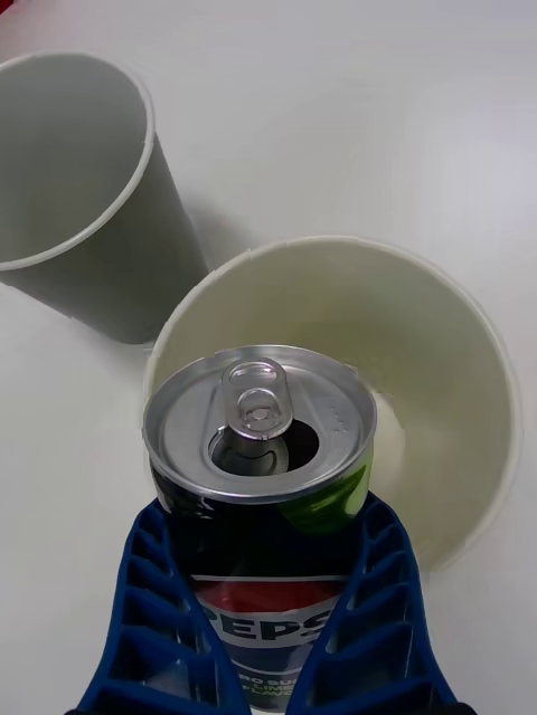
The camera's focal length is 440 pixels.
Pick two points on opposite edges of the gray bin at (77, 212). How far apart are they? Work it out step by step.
Real span ≈ 25.4 cm
Opposite edges: (103, 60), (103, 333)
Span in the image = 333 - 60 = 273 px
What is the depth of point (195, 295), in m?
0.28
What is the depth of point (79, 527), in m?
0.47
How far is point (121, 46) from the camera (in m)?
0.69
